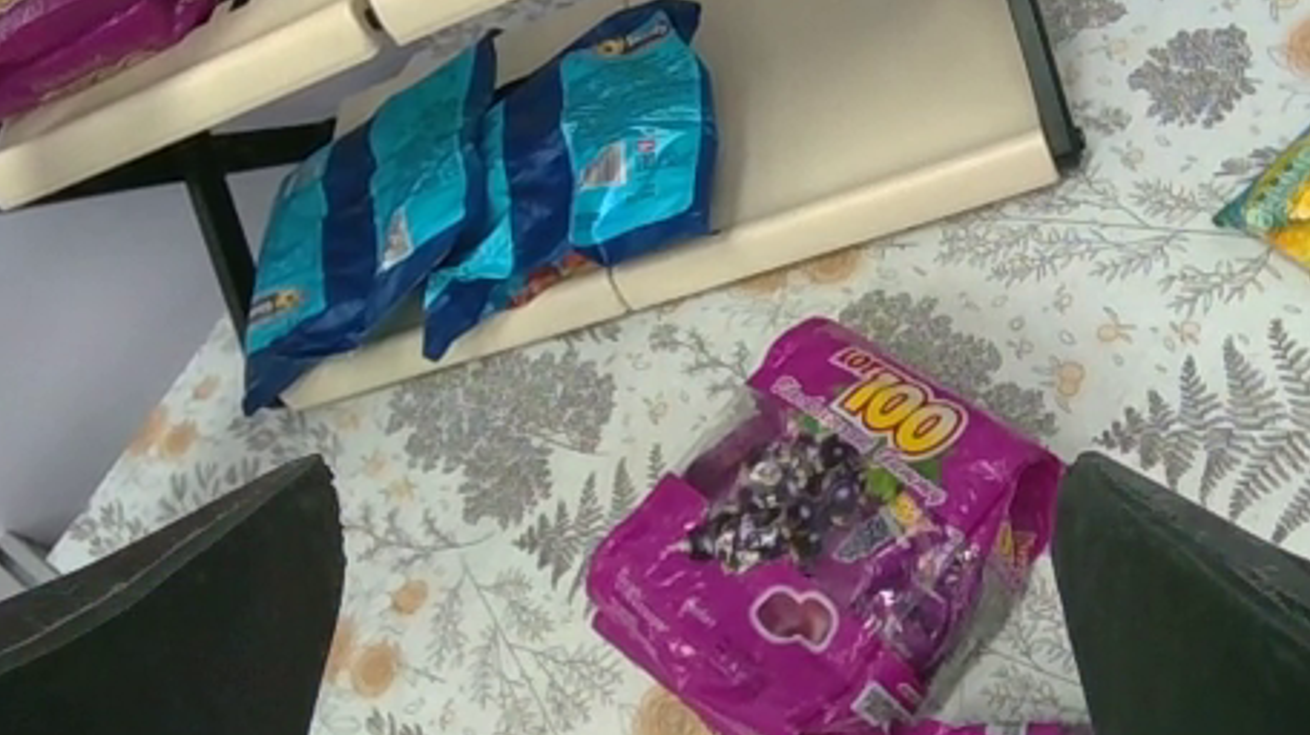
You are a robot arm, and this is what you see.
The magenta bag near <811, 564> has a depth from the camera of 19in.
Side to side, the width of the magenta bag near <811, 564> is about 6in.
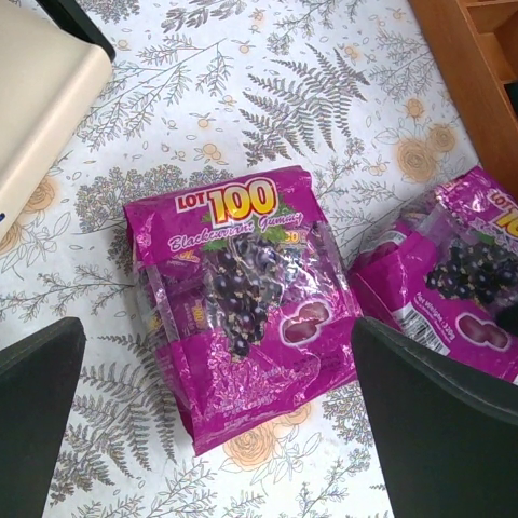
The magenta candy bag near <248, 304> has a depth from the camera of 12in.
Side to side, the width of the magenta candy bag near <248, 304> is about 5in.
